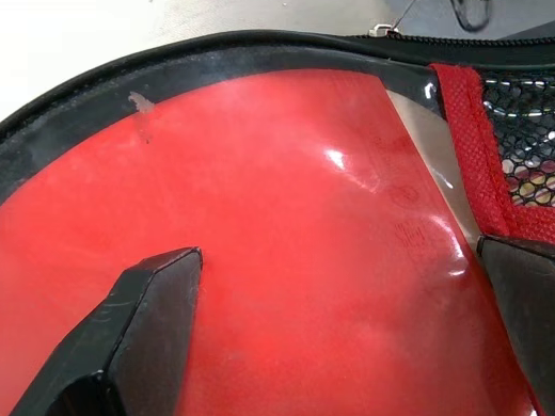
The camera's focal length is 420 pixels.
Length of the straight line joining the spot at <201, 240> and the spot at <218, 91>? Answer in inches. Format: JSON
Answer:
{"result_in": 1.7}
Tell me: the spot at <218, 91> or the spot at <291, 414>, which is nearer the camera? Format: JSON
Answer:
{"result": "spot at <291, 414>"}
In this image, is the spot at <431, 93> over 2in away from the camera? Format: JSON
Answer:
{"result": true}
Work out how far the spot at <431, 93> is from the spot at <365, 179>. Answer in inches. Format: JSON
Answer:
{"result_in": 1.2}
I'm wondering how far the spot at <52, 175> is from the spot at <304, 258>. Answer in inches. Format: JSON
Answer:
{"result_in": 2.7}
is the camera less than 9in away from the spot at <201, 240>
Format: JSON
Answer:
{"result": true}
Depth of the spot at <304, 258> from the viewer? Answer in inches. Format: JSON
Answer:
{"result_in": 4.2}
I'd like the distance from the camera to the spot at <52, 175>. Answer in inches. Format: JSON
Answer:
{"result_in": 4.3}
